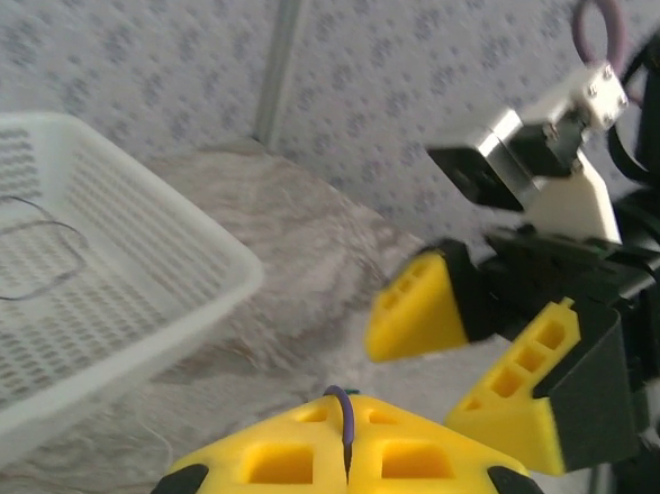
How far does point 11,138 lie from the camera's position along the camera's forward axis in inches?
18.71

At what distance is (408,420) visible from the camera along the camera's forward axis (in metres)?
0.077

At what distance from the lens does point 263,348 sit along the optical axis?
45.4 cm

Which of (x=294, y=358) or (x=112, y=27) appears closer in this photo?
(x=294, y=358)

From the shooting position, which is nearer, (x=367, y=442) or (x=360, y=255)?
(x=367, y=442)

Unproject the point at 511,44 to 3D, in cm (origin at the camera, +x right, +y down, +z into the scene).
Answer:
(25.9, -29.0, 62.5)

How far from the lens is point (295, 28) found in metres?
0.792

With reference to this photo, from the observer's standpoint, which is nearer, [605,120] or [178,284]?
[605,120]

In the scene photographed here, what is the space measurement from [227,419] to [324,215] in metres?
0.388

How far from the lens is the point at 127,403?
1.201ft

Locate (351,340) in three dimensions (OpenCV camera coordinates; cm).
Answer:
(2.4, 10.7, 49.9)

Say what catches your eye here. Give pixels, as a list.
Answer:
- bluish-purple wire [347,422]

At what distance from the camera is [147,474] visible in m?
0.327

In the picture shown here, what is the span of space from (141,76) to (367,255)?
1.345 feet

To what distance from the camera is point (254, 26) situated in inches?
29.80

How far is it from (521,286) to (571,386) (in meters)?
0.085

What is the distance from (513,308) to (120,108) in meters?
0.604

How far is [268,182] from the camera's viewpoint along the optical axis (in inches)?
29.03
